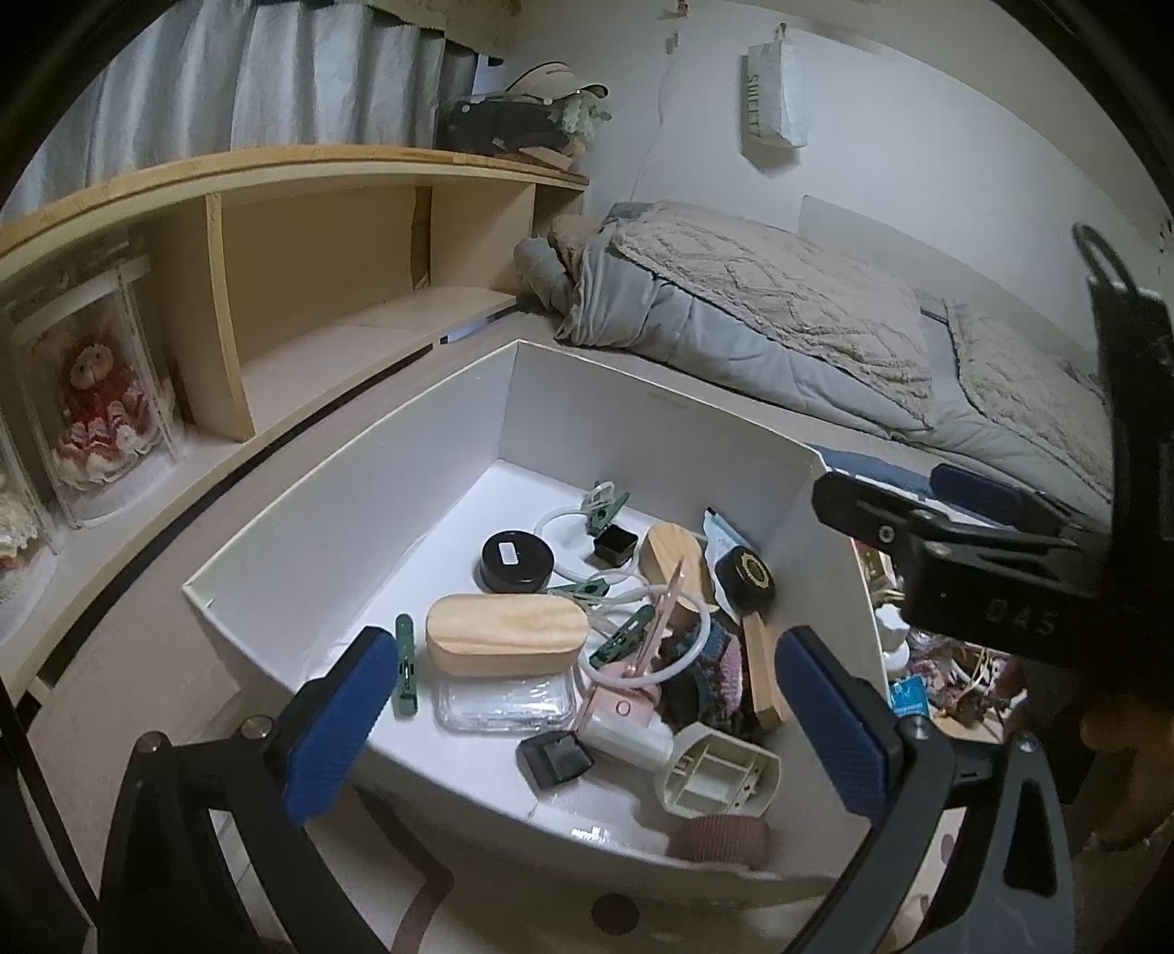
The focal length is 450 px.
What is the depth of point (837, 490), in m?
0.133
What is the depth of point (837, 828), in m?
0.126
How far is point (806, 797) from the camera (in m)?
0.160
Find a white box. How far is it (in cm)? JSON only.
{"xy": [385, 528], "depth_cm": 25.0}
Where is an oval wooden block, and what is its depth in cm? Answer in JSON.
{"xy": [507, 634], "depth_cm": 22.0}
